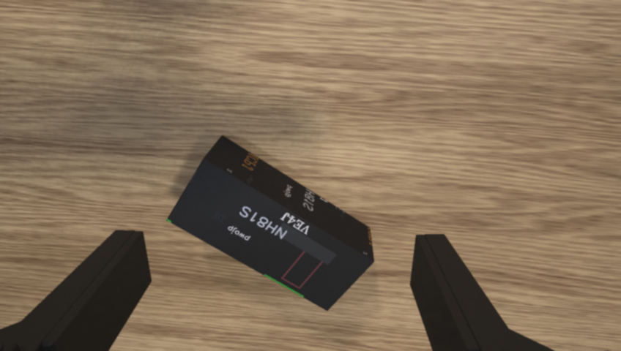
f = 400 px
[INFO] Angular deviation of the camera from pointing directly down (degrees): 26
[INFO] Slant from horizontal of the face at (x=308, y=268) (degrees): 0
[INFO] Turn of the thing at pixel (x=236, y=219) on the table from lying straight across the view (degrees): 34
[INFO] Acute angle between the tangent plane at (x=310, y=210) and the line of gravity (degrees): 0
